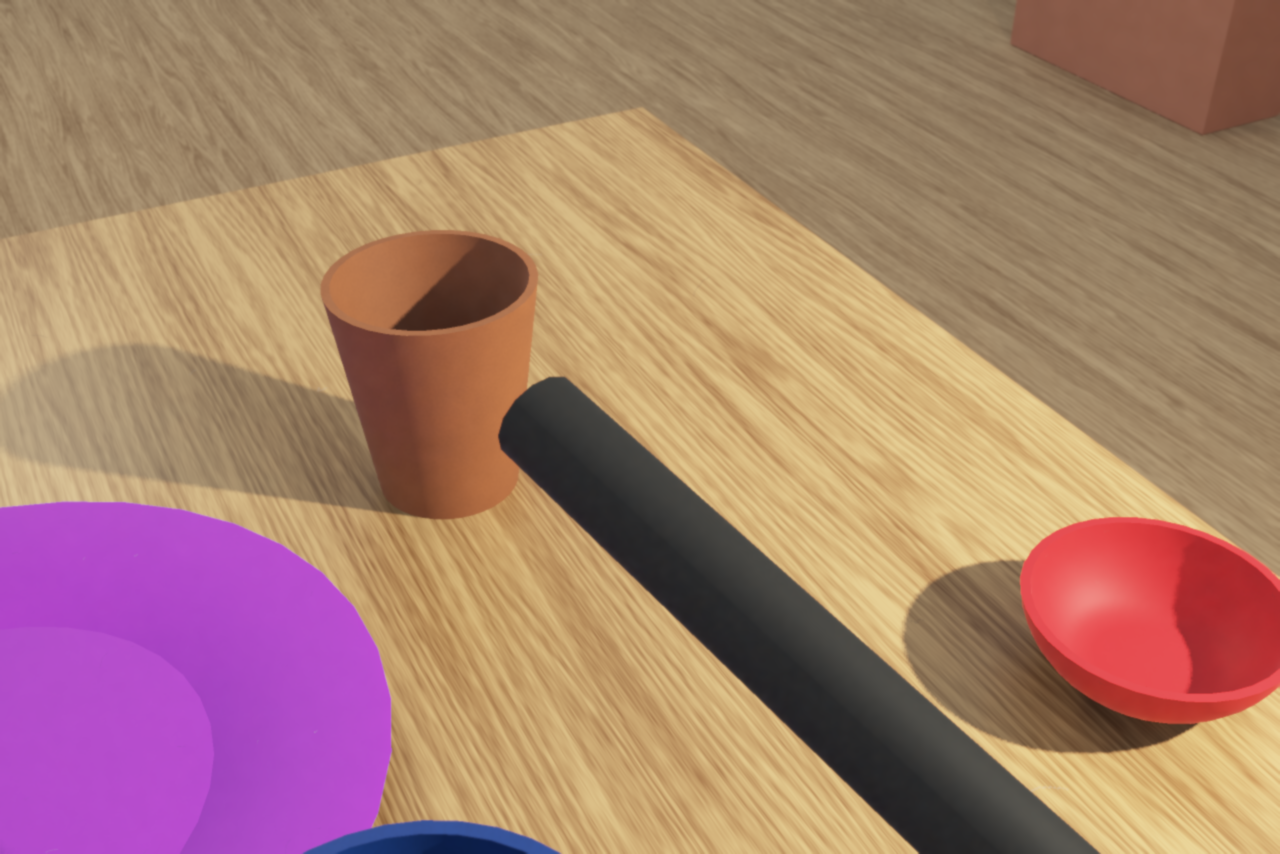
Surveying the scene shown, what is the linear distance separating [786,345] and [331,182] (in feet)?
0.895

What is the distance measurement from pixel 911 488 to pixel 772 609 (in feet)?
0.842

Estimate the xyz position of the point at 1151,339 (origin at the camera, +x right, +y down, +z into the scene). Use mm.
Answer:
(680, -116, 1871)

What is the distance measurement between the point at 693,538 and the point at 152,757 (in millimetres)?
209

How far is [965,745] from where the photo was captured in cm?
25.0

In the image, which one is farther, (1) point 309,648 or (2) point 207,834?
(1) point 309,648

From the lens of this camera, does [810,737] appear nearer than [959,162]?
Yes

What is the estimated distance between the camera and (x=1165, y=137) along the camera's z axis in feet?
7.911

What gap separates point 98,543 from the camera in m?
0.469

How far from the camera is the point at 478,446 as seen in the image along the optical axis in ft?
1.575

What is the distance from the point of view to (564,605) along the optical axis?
462 millimetres

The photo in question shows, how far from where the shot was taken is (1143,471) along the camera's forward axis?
163.3 cm

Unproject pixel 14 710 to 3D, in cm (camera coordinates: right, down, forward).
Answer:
(-18.6, 8.4, 41.9)

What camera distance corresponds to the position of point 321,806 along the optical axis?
1.241 feet

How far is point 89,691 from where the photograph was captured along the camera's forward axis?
0.425 m

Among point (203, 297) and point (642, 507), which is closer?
point (642, 507)

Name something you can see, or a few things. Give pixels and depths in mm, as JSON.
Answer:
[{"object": "cup", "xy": [435, 375], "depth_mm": 454}]
